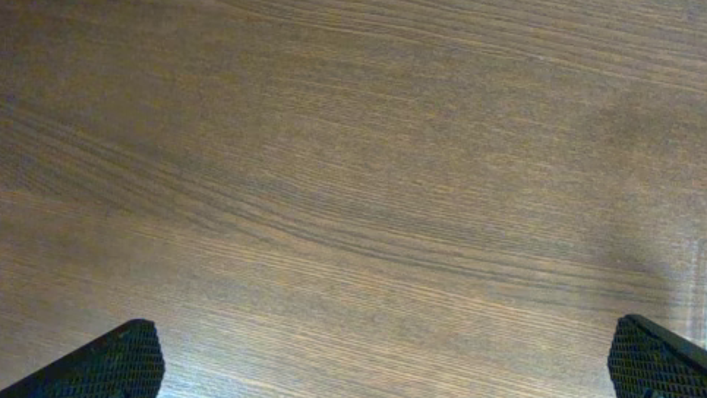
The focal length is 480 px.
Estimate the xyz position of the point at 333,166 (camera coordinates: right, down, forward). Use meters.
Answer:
(-0.015, -0.025, 0.358)

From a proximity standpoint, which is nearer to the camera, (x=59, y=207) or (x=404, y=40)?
(x=404, y=40)

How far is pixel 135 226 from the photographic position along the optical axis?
1.246 ft

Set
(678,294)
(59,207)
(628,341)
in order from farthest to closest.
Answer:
(59,207)
(678,294)
(628,341)

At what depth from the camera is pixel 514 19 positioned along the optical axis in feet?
1.126

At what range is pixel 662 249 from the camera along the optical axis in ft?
1.038

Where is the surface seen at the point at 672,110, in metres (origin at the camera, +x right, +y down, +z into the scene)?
(0.229, -0.063, 0.321)

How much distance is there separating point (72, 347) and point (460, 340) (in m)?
0.292

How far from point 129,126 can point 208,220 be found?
10.1cm

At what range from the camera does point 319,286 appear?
35.3 centimetres

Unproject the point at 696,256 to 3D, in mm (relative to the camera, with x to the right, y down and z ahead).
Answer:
(237, 40, 312)

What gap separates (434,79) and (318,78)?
0.088m

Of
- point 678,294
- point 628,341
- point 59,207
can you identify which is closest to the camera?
point 628,341

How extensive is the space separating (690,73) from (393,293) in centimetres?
26.7

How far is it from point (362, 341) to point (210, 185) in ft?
0.537

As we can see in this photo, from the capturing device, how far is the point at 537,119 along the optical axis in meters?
0.336

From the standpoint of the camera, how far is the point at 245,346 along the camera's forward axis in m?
0.359

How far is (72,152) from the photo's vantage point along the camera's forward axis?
39.3 centimetres

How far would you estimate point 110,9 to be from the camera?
0.397 m

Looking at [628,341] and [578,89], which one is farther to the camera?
[578,89]

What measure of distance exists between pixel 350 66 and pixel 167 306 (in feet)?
0.747

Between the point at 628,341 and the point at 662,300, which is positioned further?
the point at 662,300

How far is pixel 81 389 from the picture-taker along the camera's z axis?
0.076 m
